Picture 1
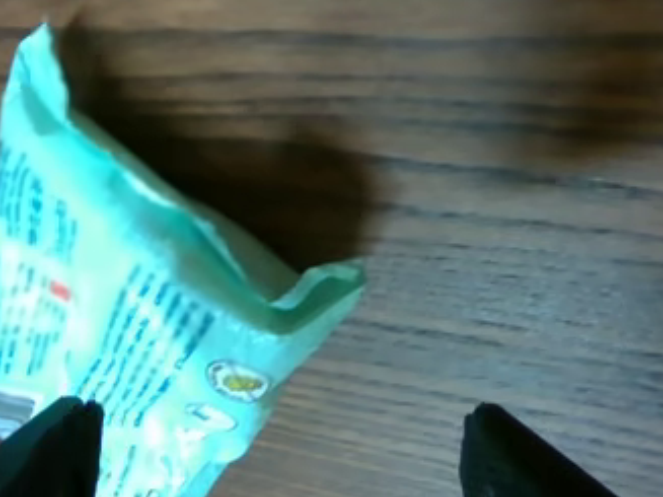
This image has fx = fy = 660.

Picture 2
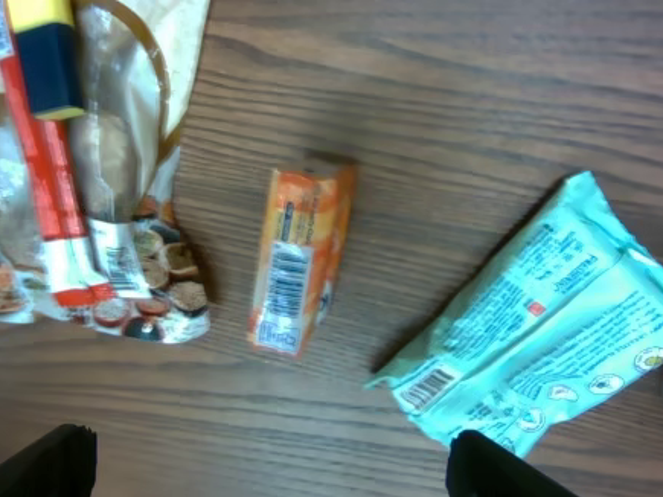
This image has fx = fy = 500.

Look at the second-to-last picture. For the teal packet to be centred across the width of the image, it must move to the right.
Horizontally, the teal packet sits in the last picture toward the right.
